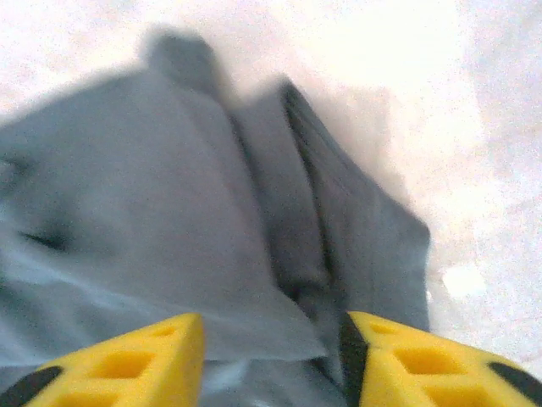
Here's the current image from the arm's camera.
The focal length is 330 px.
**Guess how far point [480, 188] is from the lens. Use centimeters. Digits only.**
13.0

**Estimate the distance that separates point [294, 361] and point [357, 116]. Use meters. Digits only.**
0.110

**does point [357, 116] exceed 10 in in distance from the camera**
No

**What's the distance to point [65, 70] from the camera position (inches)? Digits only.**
6.2

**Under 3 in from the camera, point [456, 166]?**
No

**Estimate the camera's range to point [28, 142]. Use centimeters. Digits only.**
16.5

